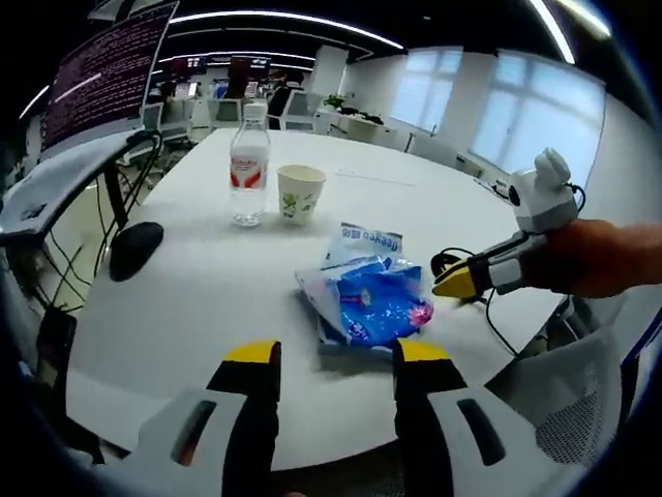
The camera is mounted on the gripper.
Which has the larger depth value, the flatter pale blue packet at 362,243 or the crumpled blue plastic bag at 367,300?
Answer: flatter pale blue packet
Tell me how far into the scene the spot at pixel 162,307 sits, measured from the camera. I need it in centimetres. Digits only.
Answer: 17
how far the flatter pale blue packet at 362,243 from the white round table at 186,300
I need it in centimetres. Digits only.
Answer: 24
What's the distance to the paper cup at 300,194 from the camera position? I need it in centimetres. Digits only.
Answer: 30
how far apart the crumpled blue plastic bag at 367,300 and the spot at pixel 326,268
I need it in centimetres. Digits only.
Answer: 6
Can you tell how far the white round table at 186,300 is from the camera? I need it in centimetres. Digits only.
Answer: 19
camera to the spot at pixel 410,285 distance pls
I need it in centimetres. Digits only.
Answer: 24
